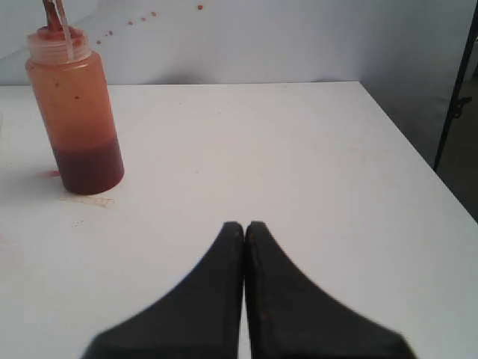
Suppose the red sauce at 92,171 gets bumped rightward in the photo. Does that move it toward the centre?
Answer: yes
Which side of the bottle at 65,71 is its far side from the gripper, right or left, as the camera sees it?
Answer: left
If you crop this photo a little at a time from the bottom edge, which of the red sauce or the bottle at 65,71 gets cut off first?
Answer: the red sauce
